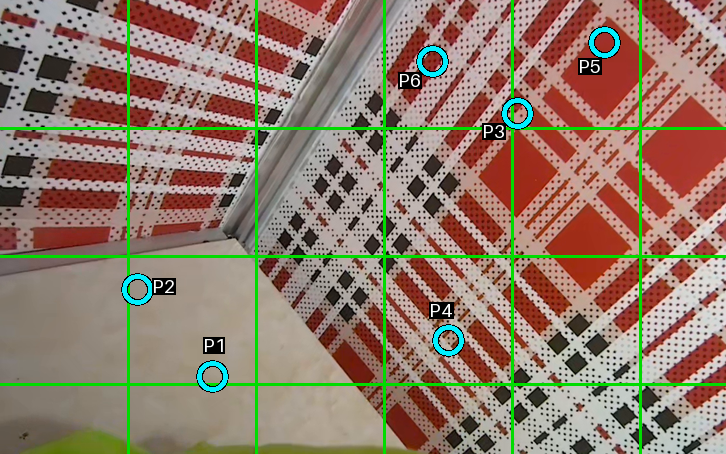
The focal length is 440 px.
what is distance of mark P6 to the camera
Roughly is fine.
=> By my estimate, mark P6 is 548 mm from the camera.
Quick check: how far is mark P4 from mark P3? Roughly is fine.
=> Measured point to point, mark P4 and mark P3 are 283 mm apart.
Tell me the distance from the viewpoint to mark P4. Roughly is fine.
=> In this image, the depth of mark P4 is roughly 569 mm.
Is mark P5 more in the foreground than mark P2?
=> Yes.
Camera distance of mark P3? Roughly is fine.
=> The camera is separated from mark P3 by 496 mm.
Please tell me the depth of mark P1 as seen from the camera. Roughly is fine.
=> The range from the camera to mark P1 is 500 mm.
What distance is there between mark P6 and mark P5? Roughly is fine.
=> From mark P6 to mark P5 it is 200 mm.
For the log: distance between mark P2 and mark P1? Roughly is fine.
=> The actual distance between mark P2 and mark P1 is close to 119 mm.
